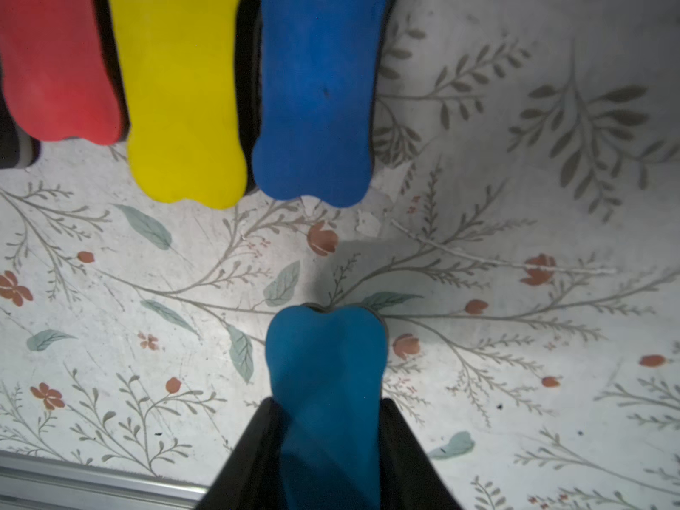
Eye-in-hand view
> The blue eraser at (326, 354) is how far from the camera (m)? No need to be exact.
0.09 metres
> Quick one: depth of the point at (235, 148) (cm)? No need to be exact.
8 centimetres
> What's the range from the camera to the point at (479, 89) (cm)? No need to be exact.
9 centimetres
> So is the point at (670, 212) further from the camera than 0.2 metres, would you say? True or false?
false
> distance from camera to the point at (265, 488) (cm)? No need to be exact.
7 centimetres
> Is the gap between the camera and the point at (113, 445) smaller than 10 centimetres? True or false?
false
